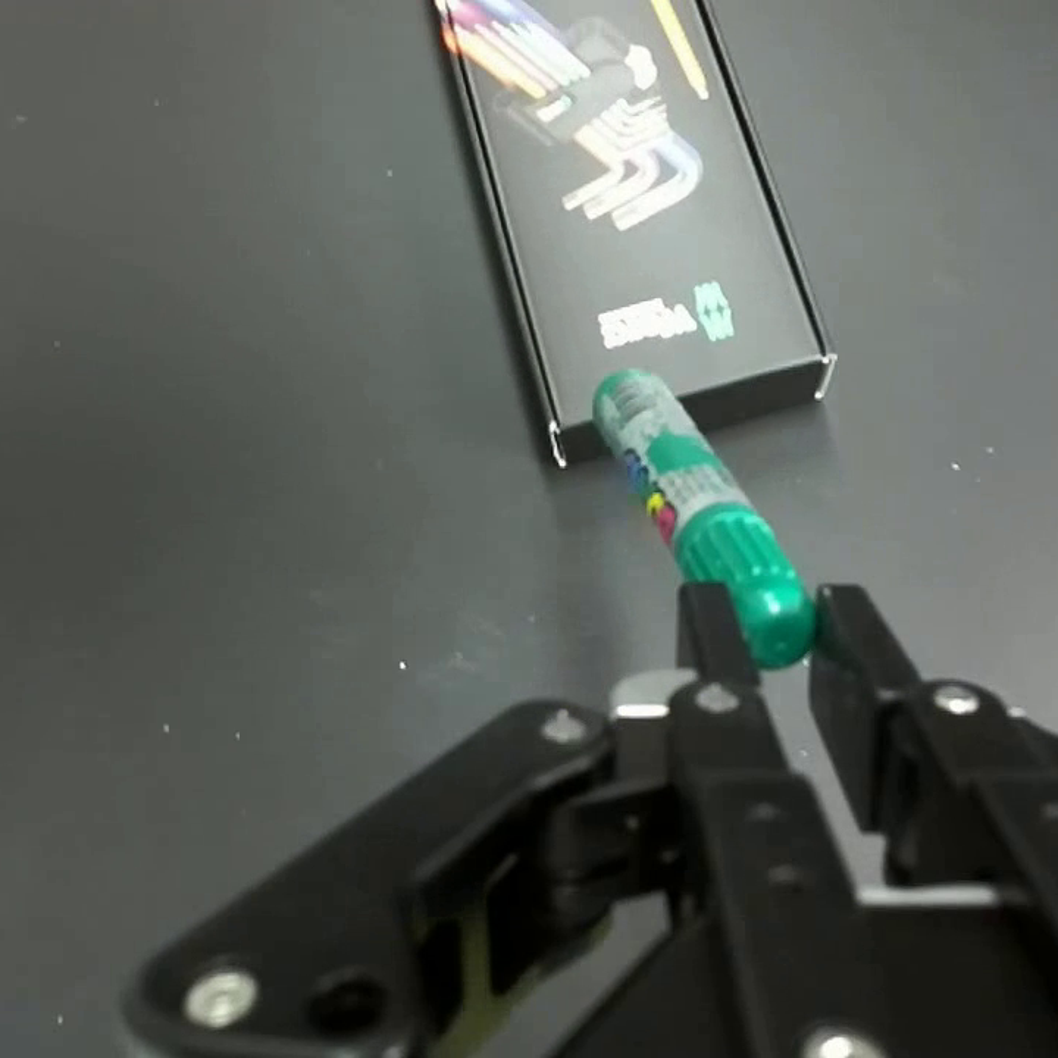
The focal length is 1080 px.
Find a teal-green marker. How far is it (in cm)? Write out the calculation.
Location: (714, 531)
Endpoints: (668, 544), (740, 491)
Size in the image = √((740 - 668)² + (544 - 491)²) = 89 px
Real size ≈ 1.6 cm
Distance from the camera = focal length × real size / size in the image = 1080 × 1.6 / 89 = 19.4 cm
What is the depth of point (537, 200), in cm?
37.5
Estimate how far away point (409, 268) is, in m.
0.412
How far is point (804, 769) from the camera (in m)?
0.343
